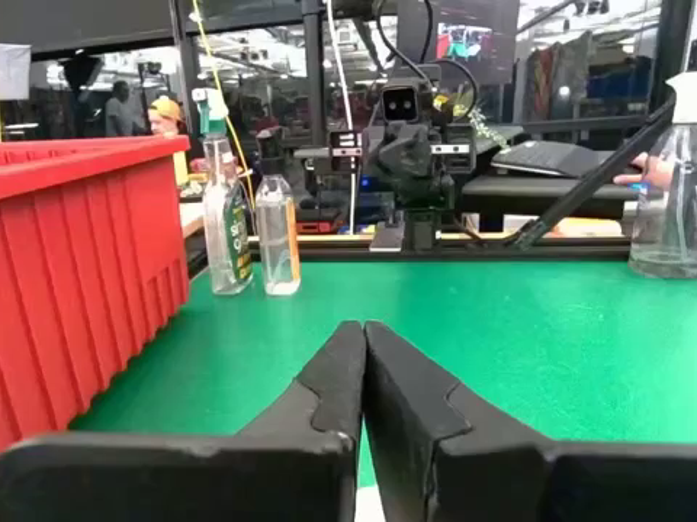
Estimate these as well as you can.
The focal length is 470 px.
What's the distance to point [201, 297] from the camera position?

The scene depth at point [201, 297] is 64.5 cm.

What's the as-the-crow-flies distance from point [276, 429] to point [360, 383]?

Point [360, 383] lies at a distance from point [276, 429] of about 2.2 cm.

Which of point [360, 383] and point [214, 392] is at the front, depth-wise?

Of point [360, 383] and point [214, 392], nearest the camera position is point [360, 383].

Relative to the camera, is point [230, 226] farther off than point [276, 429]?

Yes.

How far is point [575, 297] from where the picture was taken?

The range from the camera to point [575, 297] is 59.6 cm.

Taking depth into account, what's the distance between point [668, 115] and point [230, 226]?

The direct distance between point [668, 115] and point [230, 226] works out to 58.0 cm.

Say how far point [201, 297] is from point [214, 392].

The 3D distance between point [201, 297] and point [214, 392] comes to 24.8 cm.

